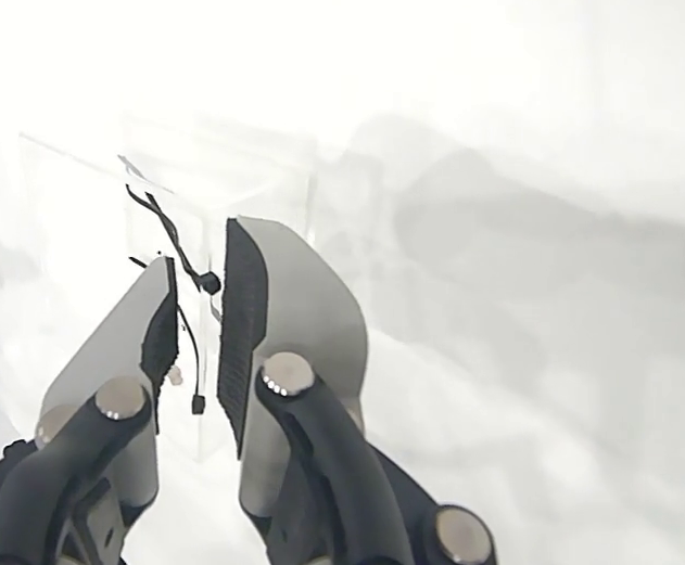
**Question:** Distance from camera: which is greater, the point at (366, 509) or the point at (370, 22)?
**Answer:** point at (370, 22)

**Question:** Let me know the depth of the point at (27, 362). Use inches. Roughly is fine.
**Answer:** 14

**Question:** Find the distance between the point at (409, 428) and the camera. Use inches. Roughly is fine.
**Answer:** 7

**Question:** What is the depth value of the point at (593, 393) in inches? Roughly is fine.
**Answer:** 5

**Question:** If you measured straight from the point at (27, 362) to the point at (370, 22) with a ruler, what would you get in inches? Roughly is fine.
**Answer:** 14

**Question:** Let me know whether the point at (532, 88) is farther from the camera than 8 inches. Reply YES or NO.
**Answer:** NO

